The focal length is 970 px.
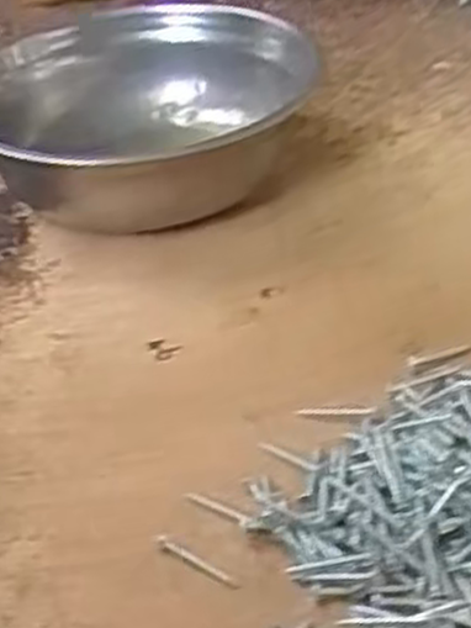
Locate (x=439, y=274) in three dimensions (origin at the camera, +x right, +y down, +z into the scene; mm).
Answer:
(98, -18, 488)

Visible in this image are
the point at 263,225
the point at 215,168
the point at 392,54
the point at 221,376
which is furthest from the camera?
the point at 392,54

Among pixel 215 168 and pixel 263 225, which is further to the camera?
pixel 263 225

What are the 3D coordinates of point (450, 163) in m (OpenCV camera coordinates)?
(0.120, -0.083, 0.574)

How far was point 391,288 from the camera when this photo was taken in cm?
47.8

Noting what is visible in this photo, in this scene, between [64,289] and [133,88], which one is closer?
[64,289]

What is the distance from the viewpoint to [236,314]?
1.541ft

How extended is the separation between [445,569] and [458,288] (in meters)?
0.172

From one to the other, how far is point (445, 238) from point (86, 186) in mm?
185

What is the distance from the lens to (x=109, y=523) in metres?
0.369

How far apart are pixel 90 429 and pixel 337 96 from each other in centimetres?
33.2

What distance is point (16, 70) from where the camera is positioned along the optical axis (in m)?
0.598

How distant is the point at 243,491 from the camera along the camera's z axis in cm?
37.2

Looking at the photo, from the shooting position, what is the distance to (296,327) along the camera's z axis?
0.462 m

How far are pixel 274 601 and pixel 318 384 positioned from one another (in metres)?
0.116

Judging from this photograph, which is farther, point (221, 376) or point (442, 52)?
point (442, 52)

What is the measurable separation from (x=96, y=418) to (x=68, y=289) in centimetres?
9.7

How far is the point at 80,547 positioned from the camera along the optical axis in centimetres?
36.0

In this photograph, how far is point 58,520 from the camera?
1.211ft

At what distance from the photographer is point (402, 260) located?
0.500m

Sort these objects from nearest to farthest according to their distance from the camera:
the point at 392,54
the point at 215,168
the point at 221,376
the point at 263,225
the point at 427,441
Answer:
1. the point at 427,441
2. the point at 221,376
3. the point at 215,168
4. the point at 263,225
5. the point at 392,54

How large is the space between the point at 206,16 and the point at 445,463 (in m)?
0.356

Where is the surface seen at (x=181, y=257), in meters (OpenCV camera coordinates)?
(-0.028, -0.029, 0.510)
